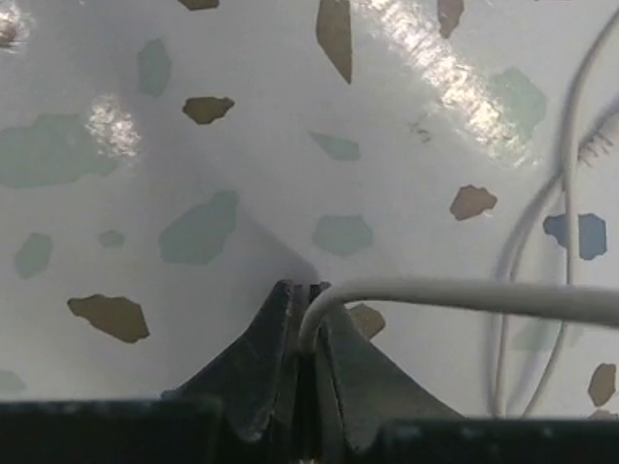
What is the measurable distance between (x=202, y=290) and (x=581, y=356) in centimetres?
10.3

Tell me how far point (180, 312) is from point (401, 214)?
2.25 inches

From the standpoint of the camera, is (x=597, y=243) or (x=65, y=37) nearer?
(x=65, y=37)

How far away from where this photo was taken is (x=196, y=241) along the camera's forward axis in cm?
14.5

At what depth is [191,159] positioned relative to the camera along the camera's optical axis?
0.452ft

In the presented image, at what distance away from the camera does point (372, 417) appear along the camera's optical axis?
0.238 feet

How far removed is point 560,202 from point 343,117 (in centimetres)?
5.8

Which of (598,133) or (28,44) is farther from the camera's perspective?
(598,133)

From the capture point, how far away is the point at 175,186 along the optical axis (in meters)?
0.14

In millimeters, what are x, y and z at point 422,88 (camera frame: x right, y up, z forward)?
(25, 32, 139)

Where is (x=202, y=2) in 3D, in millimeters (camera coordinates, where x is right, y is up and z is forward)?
(-21, 46, 126)

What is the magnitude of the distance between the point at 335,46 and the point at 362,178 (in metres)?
0.03

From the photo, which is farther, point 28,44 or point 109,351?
point 109,351

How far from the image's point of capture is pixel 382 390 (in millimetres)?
83

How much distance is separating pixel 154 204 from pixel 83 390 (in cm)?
5.1

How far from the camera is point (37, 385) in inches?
6.02

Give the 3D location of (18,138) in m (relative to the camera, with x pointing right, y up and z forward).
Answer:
(-0.060, 0.019, 0.131)

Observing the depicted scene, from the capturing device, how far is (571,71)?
5.58 inches

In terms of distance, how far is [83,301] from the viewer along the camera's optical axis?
14.7cm

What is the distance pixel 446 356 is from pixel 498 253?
0.03m

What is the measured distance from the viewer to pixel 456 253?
0.507ft
